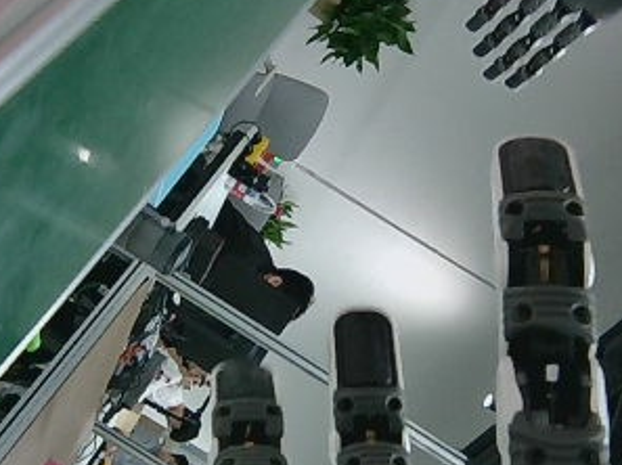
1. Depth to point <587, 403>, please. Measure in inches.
6.9 in
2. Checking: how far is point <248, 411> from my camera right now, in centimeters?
21.9 cm
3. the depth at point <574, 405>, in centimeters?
17.4 cm
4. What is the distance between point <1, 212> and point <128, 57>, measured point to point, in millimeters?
89 mm
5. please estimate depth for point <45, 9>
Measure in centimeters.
33.5 cm
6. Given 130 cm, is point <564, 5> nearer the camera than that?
yes
